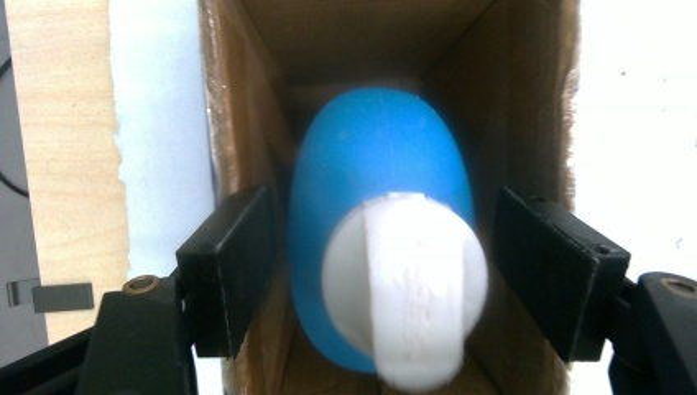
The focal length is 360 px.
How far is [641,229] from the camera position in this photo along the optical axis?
0.890 ft

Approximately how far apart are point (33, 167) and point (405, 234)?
12.81 inches

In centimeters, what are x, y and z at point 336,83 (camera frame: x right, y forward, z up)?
(-0.9, 24.4, 7.9)

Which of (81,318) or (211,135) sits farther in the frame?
(81,318)

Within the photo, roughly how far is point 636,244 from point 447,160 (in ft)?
0.87

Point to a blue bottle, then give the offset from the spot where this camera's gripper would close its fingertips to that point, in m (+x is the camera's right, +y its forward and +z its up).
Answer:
[378, 165], offset (-0.002, -0.023, 0.016)

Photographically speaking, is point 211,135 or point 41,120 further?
point 41,120

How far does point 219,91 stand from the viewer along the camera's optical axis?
9.7cm

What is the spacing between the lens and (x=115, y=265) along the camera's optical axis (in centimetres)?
27.5

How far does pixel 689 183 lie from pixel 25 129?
50.7 centimetres

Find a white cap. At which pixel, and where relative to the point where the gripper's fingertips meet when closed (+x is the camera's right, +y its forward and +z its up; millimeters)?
(403, 288), offset (0, -52, -8)

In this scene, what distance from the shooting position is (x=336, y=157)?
3.70 inches

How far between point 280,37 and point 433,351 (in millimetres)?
138

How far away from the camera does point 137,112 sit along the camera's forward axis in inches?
10.22

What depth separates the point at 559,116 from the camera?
10.0cm

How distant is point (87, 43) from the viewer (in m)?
0.26

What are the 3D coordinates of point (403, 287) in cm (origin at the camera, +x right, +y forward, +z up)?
(0.9, 6.1, -1.5)

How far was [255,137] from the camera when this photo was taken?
12.9cm

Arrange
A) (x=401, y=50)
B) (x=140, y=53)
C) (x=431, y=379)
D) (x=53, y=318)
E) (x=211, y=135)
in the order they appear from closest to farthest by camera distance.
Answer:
(x=431, y=379) → (x=211, y=135) → (x=401, y=50) → (x=140, y=53) → (x=53, y=318)
